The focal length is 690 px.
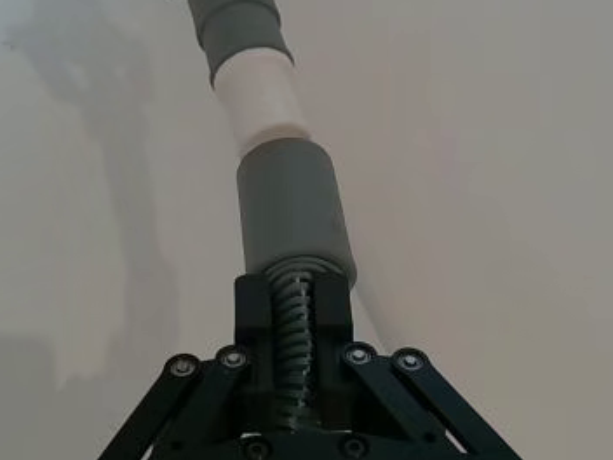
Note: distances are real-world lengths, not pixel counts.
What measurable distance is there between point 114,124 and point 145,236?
0.213ft

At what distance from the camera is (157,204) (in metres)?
0.341

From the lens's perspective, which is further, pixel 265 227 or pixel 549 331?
pixel 549 331

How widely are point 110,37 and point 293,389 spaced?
28.7 cm

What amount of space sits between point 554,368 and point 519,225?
77 mm

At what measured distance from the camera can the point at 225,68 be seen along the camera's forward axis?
0.197m

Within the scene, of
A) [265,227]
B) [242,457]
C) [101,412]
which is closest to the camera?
[242,457]

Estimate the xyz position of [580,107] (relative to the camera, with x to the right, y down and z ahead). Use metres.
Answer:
(0.161, -0.073, 0.412)

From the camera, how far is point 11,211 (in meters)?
0.301

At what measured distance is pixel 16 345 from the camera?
27.3 cm

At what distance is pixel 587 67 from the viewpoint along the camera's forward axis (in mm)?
419

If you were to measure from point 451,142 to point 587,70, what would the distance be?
0.338 feet

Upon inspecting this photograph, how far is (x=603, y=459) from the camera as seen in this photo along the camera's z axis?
333 mm

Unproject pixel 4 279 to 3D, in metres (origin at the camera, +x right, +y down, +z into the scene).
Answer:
(-0.129, 0.021, 0.284)

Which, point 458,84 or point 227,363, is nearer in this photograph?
point 227,363

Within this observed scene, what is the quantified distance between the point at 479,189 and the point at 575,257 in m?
0.061

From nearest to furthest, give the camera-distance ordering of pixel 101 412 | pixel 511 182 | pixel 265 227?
1. pixel 265 227
2. pixel 101 412
3. pixel 511 182

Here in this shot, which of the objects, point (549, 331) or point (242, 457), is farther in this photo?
point (549, 331)

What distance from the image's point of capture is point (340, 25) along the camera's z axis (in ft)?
1.346

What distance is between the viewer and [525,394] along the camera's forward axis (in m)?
0.339

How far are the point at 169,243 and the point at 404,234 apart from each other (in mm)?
122

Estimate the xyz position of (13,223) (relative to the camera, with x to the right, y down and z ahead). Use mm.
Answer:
(-132, -3, 299)

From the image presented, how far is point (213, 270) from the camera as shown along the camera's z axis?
34.0 centimetres
